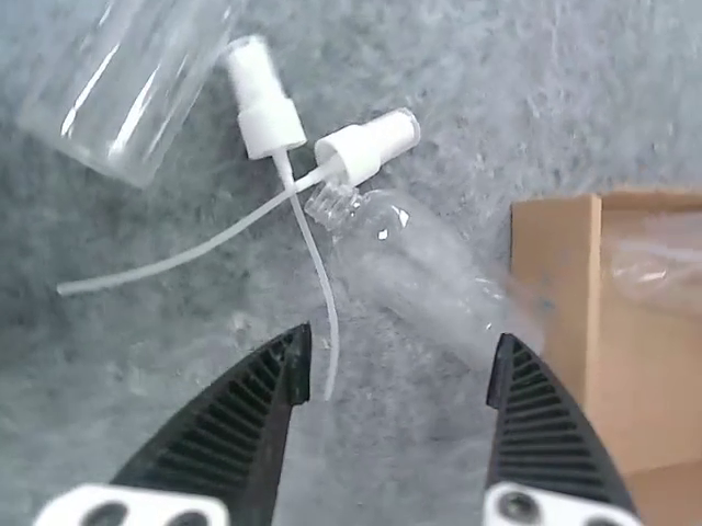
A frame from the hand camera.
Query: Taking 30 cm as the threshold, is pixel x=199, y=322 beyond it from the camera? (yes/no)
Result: no
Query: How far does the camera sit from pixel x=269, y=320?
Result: 21.0 cm
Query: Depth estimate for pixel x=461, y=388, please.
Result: 24.3 cm
